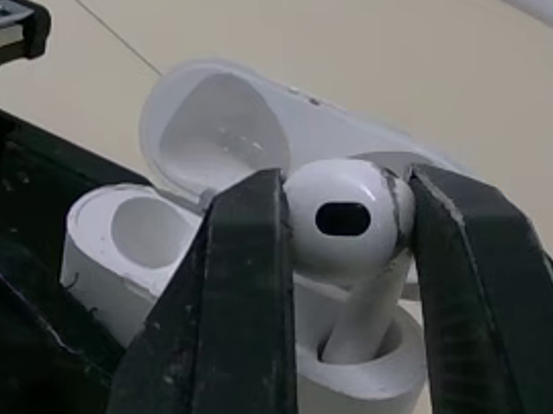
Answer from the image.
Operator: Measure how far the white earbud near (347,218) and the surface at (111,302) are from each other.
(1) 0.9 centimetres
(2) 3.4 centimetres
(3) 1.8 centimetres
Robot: 2
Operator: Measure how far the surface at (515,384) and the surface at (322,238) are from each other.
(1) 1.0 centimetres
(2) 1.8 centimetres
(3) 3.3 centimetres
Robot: 3
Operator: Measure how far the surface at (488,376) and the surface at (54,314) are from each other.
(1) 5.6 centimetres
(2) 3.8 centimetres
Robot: 1
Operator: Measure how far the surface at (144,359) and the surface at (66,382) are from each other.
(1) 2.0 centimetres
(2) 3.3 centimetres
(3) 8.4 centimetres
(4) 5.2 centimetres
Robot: 2
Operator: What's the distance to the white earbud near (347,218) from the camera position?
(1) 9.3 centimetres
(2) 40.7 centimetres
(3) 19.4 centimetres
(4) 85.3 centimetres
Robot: 1
